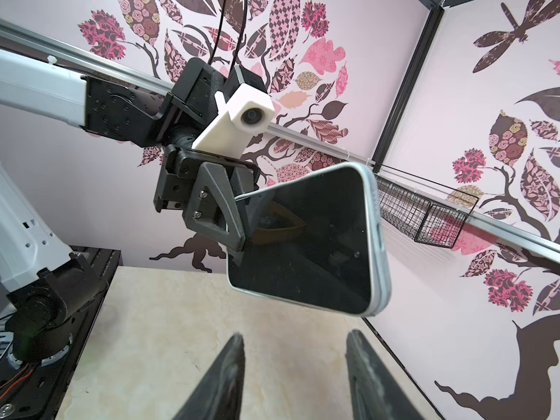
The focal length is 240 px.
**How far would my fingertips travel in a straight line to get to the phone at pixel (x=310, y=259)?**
approx 5.4 cm

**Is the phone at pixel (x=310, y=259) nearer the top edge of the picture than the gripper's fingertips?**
yes

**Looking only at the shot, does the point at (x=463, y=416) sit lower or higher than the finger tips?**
lower

